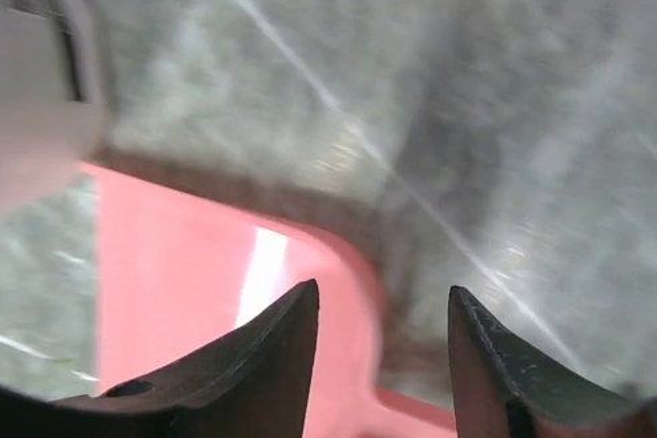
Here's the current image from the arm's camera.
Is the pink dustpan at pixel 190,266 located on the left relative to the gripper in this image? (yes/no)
Yes.
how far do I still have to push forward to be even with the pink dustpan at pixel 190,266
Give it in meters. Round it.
Around 0.04 meters.
